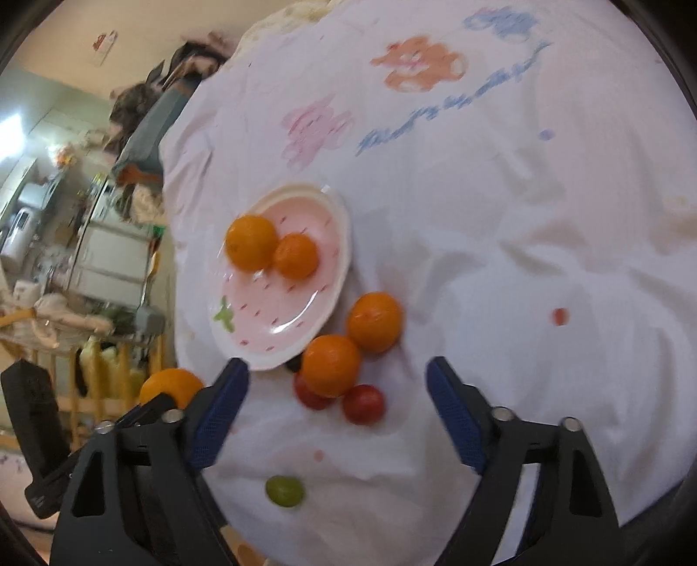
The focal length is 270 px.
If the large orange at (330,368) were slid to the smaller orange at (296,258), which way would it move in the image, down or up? up
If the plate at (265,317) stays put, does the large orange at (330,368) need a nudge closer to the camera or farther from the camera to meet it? farther
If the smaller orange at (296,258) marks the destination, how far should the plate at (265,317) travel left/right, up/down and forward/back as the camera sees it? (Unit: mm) right 40 mm, up 57 mm, back 41 mm
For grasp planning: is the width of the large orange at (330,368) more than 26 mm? yes
